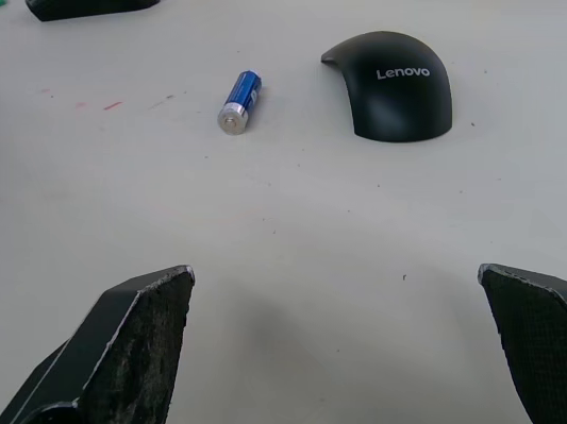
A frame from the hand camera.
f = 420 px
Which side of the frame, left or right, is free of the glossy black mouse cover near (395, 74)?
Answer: Left
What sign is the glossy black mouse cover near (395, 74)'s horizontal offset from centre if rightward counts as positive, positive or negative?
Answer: Positive
